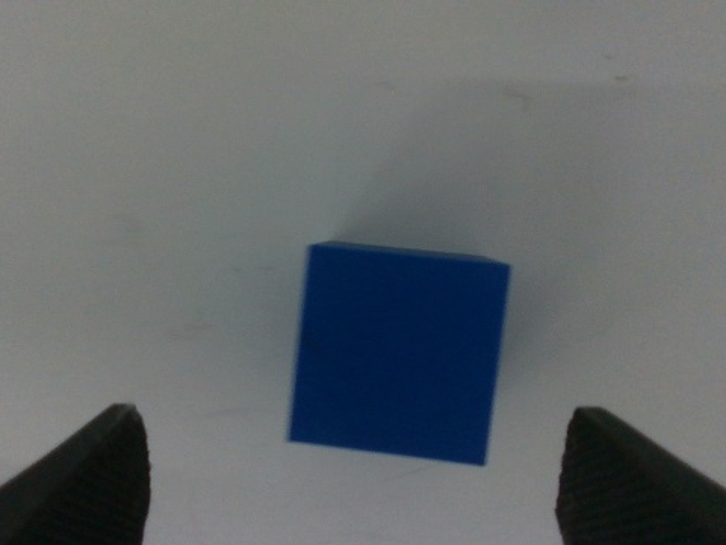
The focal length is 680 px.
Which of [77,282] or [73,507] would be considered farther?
[77,282]

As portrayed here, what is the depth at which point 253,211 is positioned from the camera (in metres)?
0.213

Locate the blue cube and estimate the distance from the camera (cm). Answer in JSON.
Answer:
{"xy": [400, 351], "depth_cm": 16.2}

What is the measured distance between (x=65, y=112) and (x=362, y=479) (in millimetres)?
150

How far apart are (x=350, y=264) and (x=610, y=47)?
0.109 meters

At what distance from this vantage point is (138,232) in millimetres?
215

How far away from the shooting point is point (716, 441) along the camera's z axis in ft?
0.688

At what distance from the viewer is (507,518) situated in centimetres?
21.3

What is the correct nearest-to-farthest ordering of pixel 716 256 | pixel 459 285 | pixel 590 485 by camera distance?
1. pixel 590 485
2. pixel 459 285
3. pixel 716 256

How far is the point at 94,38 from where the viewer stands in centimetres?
21.3

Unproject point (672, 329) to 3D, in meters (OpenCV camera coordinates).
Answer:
(0.090, 0.017, 0.210)

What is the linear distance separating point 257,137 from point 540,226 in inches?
3.55

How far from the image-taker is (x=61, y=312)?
0.216 m

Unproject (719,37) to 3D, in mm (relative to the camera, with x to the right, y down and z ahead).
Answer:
(102, -68, 207)

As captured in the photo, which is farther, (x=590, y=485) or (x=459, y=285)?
(x=459, y=285)

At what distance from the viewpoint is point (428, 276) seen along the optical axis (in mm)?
162

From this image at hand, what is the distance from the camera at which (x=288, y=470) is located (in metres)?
0.215

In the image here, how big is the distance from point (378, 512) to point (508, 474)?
4.2cm
